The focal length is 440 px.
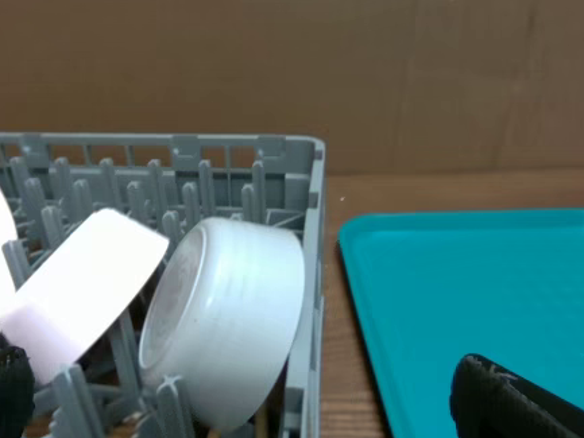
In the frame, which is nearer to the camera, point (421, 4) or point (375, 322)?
point (375, 322)

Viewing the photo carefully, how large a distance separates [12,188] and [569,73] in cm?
70.9

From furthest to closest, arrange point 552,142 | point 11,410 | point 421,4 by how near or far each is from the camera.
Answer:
point 552,142, point 421,4, point 11,410

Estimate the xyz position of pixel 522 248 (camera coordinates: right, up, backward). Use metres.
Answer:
(0.226, -0.029, -0.458)

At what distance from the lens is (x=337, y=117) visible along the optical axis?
0.595m

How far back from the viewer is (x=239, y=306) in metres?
0.199

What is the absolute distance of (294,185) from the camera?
477 millimetres

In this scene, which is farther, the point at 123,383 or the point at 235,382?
the point at 123,383

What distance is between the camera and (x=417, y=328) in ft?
1.173

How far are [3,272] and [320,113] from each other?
0.422 metres

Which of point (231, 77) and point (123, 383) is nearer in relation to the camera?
point (123, 383)

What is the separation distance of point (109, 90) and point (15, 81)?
13.0 cm

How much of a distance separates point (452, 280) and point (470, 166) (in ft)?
0.926

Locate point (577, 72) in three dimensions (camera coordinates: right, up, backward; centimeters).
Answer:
(35.8, 18.6, -58.9)

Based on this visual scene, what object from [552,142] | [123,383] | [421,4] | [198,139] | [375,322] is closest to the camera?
[123,383]

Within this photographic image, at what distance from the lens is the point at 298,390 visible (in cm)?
18.0

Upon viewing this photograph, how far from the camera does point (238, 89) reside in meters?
0.570

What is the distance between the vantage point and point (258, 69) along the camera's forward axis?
1.834 ft

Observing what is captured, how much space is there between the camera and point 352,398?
0.981 ft

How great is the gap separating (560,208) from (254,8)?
430 millimetres

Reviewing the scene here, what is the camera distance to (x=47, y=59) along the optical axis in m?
0.540

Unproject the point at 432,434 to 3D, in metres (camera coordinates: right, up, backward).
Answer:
(0.085, -0.131, -0.276)

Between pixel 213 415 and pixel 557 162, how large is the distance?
0.624m
